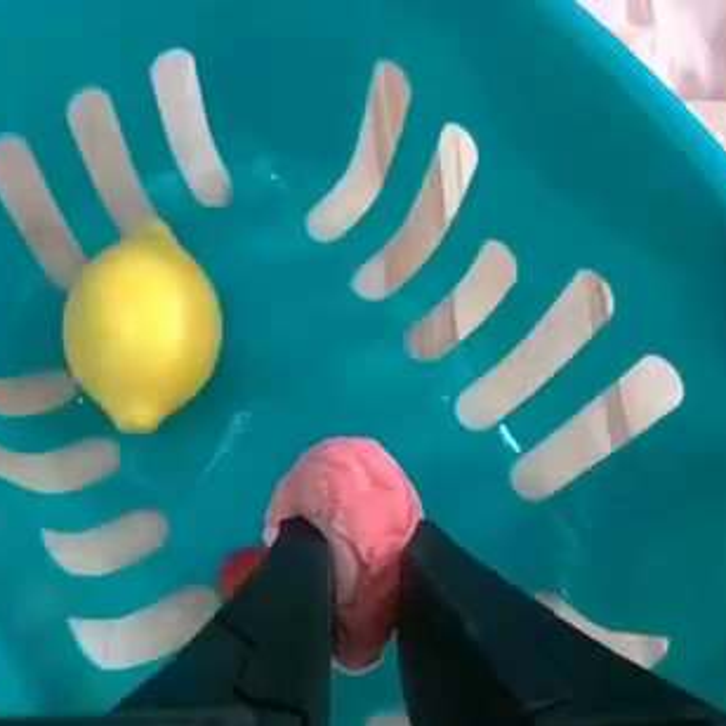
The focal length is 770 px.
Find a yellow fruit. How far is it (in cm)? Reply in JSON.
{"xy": [144, 302], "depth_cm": 20.1}
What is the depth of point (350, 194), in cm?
24.5
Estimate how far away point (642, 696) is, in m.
0.060
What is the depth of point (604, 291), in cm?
18.3
